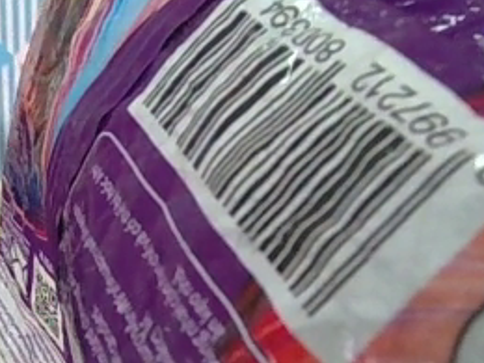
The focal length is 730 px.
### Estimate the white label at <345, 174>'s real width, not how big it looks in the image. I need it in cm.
roughly 1.8cm

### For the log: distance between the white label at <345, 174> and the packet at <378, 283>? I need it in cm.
0.8cm

